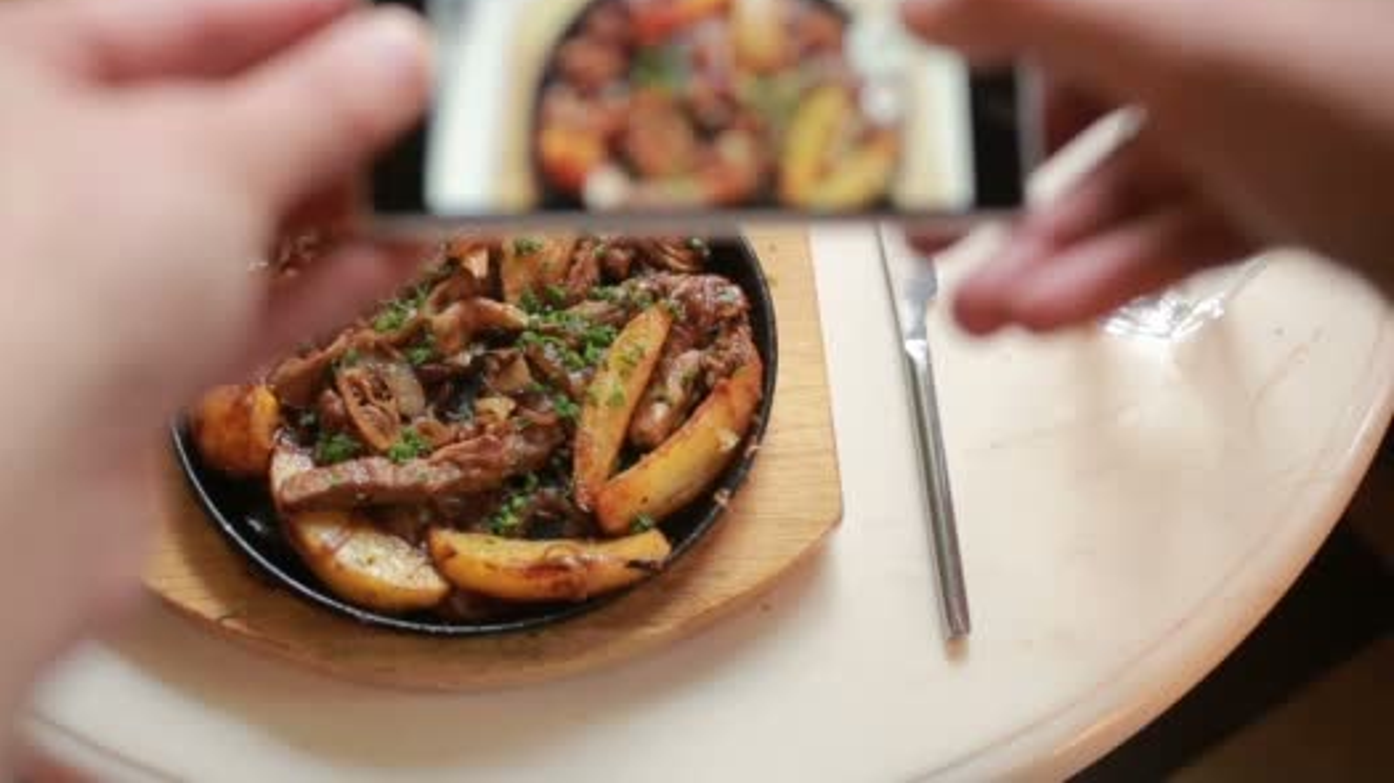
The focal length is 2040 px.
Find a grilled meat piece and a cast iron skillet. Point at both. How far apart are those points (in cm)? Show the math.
Grilled meat piece: pixel (415, 473), depth ~ 73.1 cm
Cast iron skillet: pixel (301, 582), depth ~ 71.1 cm
Offset across the image ~ 5.3 cm
Depth offset = 73.1 - 71.1 = 2.0 cm
Distance = sqrt(offset across the image**2 + depth offset**2) = sqrt(5.3**2 + 2.0**2) = 5.7 cm
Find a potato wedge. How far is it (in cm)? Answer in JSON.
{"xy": [545, 564], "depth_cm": 69.9}
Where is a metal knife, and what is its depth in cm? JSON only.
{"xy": [925, 418], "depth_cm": 76.4}
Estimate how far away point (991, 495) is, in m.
0.753
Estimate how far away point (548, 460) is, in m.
0.755
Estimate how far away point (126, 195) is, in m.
0.517
